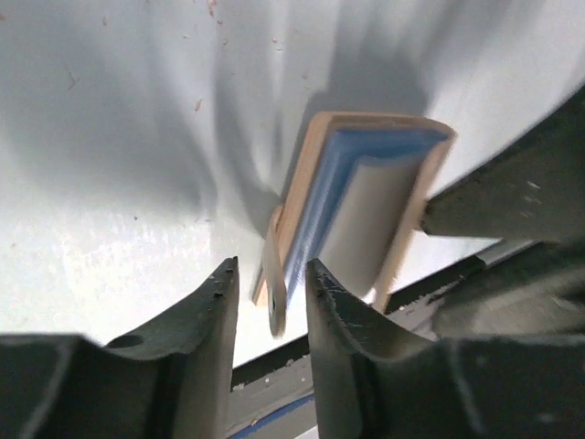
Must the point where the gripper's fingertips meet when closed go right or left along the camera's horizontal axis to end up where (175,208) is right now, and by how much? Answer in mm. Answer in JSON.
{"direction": "left", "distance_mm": 34}

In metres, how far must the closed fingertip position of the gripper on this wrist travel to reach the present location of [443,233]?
0.08

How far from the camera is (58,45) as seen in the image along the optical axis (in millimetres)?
94

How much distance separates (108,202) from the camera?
0.409ft

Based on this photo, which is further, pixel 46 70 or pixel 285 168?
pixel 285 168

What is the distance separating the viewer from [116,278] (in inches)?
5.64

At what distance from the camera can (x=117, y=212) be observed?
12.8 centimetres

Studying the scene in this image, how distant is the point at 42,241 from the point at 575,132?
186mm

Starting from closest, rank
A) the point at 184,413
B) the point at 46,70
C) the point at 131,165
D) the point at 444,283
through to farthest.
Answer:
the point at 184,413
the point at 46,70
the point at 131,165
the point at 444,283

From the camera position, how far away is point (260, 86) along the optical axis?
0.430 ft

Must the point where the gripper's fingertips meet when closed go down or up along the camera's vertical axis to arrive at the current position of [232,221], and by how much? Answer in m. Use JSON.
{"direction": "up", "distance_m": 0.018}

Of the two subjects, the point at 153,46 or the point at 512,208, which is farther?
the point at 512,208

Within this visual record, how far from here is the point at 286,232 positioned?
171 millimetres

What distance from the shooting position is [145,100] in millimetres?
113

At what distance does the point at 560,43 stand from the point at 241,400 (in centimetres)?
27.3

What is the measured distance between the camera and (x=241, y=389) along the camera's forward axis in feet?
0.78

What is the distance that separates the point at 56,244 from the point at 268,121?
0.08 metres

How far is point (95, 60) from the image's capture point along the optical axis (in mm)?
100

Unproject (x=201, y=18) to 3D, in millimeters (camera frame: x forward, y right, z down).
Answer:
(109, -26, -56)

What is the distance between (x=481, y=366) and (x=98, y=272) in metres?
0.14

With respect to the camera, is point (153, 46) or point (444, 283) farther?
point (444, 283)

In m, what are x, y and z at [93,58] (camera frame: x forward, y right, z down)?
(0.100, -0.052, -0.042)

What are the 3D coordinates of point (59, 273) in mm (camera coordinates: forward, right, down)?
(129, -79, 18)

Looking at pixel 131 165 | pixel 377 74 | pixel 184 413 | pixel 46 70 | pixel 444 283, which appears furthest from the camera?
pixel 444 283

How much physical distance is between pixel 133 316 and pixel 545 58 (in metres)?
0.24

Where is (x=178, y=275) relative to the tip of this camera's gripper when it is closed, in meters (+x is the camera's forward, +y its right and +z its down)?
(0.011, -0.039, 0.004)

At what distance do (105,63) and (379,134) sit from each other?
10.3 cm
